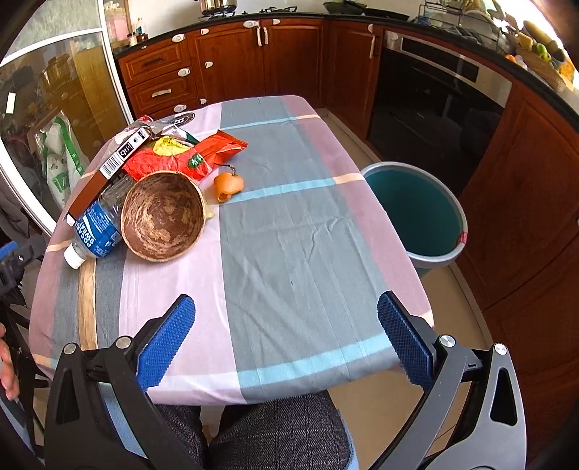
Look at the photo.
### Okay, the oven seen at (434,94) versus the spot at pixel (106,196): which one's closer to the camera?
The spot at pixel (106,196).

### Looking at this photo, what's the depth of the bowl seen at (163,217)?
24.2 cm.

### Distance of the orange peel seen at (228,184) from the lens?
26.7 cm.

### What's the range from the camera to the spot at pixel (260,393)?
15.0 cm.

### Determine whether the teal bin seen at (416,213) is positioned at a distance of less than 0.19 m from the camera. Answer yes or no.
No.

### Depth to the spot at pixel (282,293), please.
20.4 cm.

